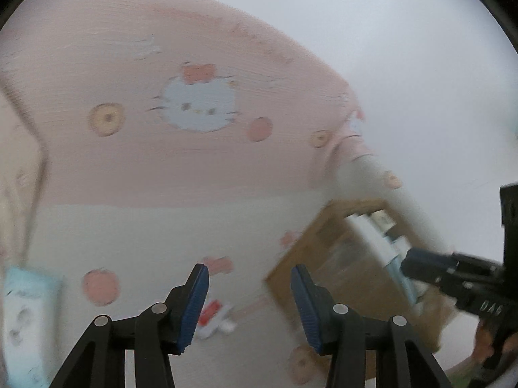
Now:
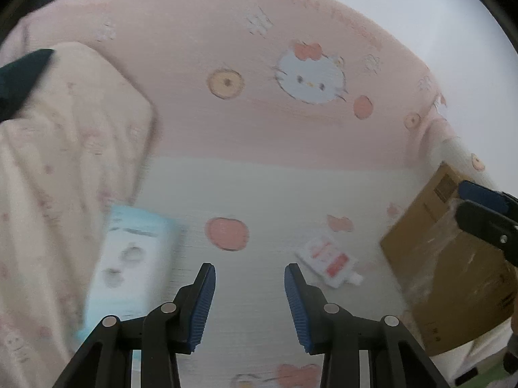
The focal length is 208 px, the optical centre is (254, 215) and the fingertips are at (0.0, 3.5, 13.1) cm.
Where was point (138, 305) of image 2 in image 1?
[36, 361]
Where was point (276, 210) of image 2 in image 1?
[147, 257]
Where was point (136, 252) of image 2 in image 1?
[26, 314]
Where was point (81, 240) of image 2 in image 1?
out of view
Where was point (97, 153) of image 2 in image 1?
out of view
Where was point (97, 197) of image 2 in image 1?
out of view
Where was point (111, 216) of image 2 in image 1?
[6, 279]
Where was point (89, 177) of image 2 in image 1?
out of view
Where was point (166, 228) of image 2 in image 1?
[48, 288]
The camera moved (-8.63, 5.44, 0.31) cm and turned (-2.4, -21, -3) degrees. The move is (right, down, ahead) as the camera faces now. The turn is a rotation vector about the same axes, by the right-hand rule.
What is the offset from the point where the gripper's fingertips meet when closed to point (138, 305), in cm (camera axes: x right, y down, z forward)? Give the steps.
Same point in image 1: (36, 361)
Lens distortion: too large to triangulate
Estimated depth ≈ 14.7 cm
Right of the camera ≈ -10.0 cm
Down from the camera ≈ 7.8 cm
Offset = (right, down, depth) - fingertips = (-10.0, 7.8, 14.7) - (0.0, 3.5, 13.1) = (-10.0, 4.3, 1.6) cm
If I closed now, would that point be between the fingertips? no
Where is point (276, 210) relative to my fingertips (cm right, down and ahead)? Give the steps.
Same point in image 1: (147, 257)
Lens distortion: too large to triangulate
Estimated depth ≈ 31.4 cm
Right of the camera = (x - centre x) * depth / focal length = (276 - 254) * 31.4 / 208 = 3.3 cm
Down from the camera = (y - centre y) * depth / focal length = (210 - 215) * 31.4 / 208 = -0.8 cm
Offset = (right, down, depth) - fingertips = (3.3, -0.8, 31.4) - (0.0, 3.5, 13.1) = (3.3, -4.3, 18.3) cm
If I closed now, would that point be between the fingertips? no
